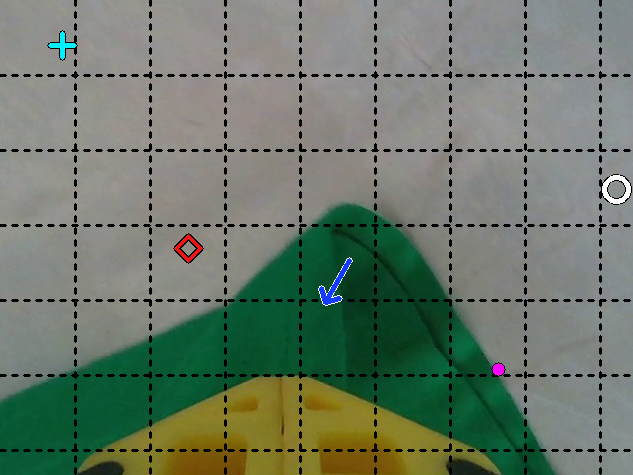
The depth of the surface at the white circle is 15.1 cm.
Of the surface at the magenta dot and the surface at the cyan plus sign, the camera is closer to the surface at the magenta dot.
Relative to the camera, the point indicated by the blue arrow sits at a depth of 16.3 cm.
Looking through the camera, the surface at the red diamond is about 19.7 cm away.
